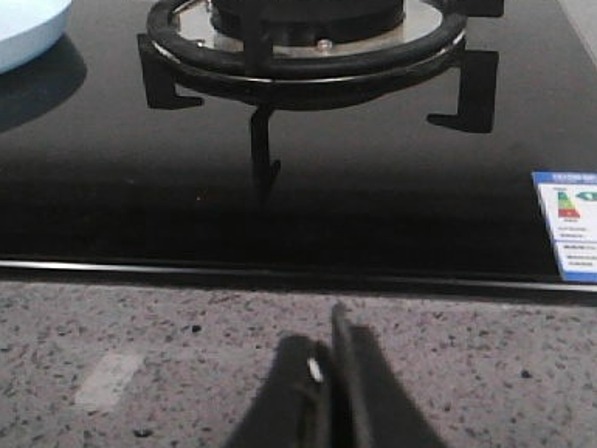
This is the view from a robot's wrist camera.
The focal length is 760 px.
**Question:** How far is the point at (531, 374) from where the picture was taken?
[A] 20.5 cm [B] 11.9 cm
**Answer:** [A]

**Question:** Where along the depth axis is the point at (126, 371), counting from the camera?
[A] 21.2 cm [B] 35.1 cm
**Answer:** [A]

**Question:** Between the point at (264, 330) and the point at (290, 411), which is at greater depth?
[A] the point at (290, 411) [B] the point at (264, 330)
**Answer:** [B]

**Question:** Measure the point at (264, 330) to the point at (290, 411), straight line.
[A] 64.8 cm [B] 142.0 cm [C] 13.5 cm [D] 29.5 cm
**Answer:** [C]

